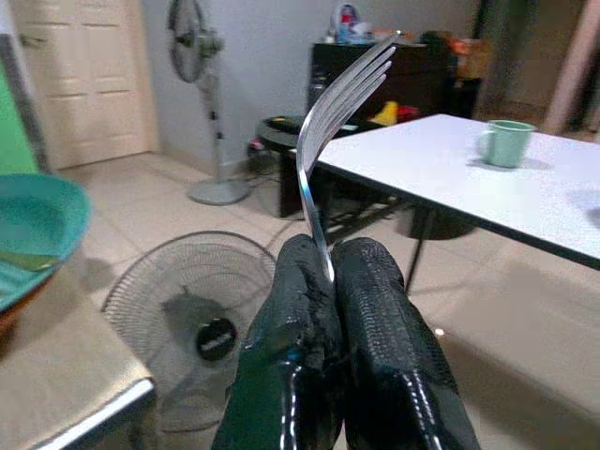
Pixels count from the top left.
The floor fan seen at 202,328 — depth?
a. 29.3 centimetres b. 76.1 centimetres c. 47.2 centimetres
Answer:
b
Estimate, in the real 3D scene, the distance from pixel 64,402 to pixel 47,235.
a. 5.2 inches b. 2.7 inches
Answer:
a
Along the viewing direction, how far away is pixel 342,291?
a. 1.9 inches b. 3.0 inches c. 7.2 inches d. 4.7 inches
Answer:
b
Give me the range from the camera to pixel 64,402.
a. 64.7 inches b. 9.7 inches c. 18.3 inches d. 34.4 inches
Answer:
b
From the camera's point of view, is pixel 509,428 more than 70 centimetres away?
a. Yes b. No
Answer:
a
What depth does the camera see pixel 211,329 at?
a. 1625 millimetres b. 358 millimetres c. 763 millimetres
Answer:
c
